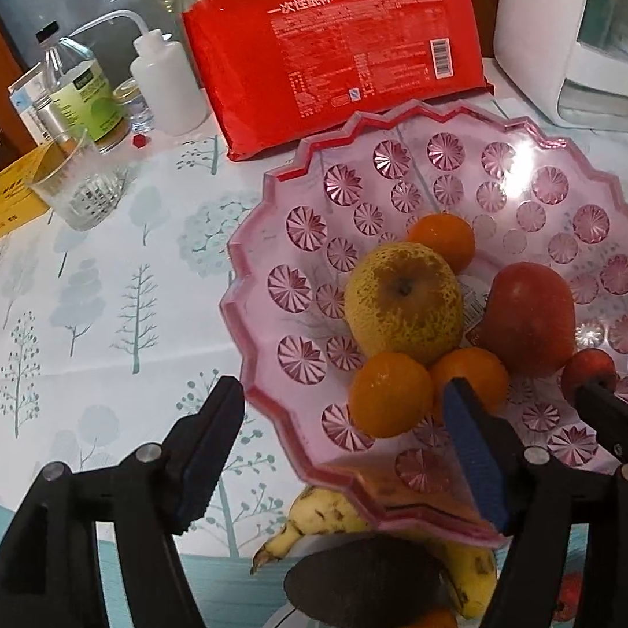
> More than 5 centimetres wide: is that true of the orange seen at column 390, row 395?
no
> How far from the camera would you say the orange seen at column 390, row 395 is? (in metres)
about 0.150 metres
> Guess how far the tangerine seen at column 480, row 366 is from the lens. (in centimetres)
about 16.2 centimetres
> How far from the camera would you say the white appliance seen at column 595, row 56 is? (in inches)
about 8.2 inches
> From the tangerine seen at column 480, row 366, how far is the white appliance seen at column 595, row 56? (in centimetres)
about 31.3 centimetres
